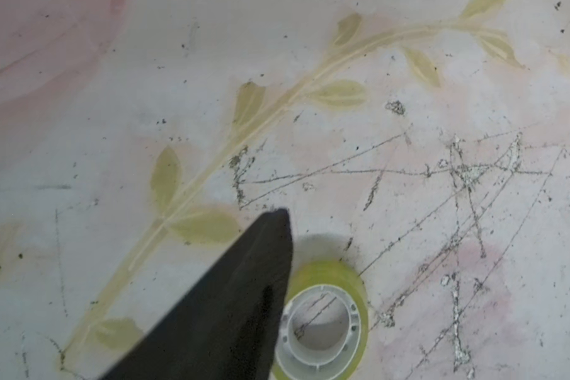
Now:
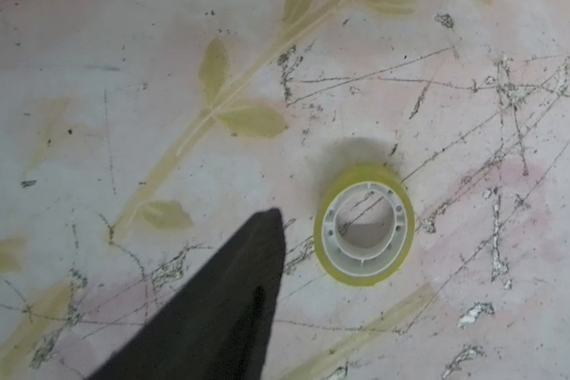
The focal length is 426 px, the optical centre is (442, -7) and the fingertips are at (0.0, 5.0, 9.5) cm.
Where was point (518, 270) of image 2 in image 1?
[480, 357]
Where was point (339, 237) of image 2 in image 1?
[295, 341]
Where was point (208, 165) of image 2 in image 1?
[161, 277]
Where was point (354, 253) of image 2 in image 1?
[309, 358]
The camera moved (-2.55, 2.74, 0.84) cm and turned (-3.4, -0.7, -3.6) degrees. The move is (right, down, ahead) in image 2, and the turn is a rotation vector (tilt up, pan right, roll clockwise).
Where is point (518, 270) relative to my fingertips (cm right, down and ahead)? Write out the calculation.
Same point in image 1: (480, 357)
Lens distortion: small
With the camera's turn undone = (480, 357) rotated by (3.4, 0.7, 3.6) degrees = (462, 317)
Shift in x = 462 − 518 = -56 px
Pixels from centre = 462 − 442 = 20 px
Depth = (focal length × move right − pixels from centre × move ahead) ÷ shift = (426 × (-2.55) − 20 × 0.84) ÷ (-56) = (-1086.3 − 16.8) ÷ (-56) = -1103.1 ÷ (-56) = 19.7 cm
Right of the camera ≈ 3.5 cm
Down from the camera ≈ 12.0 cm
Offset = (right, down, depth) − fingertips = (3.5, 12.0, 19.7) − (0.0, 5.0, 9.5) = (3.5, 7.0, 10.2) cm
Between the fingers? no
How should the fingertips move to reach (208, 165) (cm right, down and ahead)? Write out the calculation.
Same point in image 1: (161, 277)
Lens distortion: small, but non-square pixels can throw off triangulation
Depth ≈ 18.6 cm
Right of the camera ≈ -10.2 cm
Down from the camera ≈ 7.0 cm
Offset = (right, down, depth) − fingertips = (-10.2, 7.0, 18.6) − (0.0, 5.0, 9.5) = (-10.2, 2.0, 9.1) cm
Between the fingers? no
